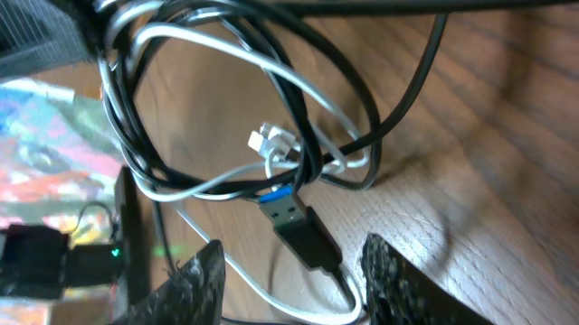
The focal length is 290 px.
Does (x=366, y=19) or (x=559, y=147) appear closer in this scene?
(x=559, y=147)

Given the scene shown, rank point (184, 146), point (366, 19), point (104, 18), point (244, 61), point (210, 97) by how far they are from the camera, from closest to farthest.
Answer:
point (104, 18), point (366, 19), point (244, 61), point (210, 97), point (184, 146)

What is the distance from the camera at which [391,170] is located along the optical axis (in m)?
0.157

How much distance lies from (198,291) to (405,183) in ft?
0.376

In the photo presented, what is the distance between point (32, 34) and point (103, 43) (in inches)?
0.92

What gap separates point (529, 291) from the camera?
0.349ft

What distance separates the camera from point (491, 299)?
0.114 meters

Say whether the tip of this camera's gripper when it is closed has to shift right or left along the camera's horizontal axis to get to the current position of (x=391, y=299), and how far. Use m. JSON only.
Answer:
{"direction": "right", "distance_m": 0.024}

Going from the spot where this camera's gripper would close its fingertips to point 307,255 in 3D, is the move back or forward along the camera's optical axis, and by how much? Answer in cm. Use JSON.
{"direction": "forward", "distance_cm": 3.3}

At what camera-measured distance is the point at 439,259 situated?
0.131 metres

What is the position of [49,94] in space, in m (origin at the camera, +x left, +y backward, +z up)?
(0.647, -0.790, 0.182)

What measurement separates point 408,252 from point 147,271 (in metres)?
0.403

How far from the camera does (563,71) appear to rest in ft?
0.358

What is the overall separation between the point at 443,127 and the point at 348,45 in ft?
0.289

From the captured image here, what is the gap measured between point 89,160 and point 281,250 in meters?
0.972

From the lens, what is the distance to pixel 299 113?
0.343ft

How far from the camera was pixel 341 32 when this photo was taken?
0.657ft

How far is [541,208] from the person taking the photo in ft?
0.353

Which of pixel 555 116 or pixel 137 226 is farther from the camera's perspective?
pixel 137 226

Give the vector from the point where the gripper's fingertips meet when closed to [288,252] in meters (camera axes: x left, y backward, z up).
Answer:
(-0.001, -0.112, -0.030)

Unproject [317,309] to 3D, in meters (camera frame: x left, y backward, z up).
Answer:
(-0.019, -0.179, -0.091)

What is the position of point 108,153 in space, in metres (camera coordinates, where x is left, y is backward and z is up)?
(0.585, -0.954, 0.024)

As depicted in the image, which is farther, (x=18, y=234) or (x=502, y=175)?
(x=18, y=234)

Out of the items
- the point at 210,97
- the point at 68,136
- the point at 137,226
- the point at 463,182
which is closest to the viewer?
the point at 463,182

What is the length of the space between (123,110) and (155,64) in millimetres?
514

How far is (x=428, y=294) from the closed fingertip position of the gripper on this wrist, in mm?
45

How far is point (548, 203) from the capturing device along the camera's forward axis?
0.106m
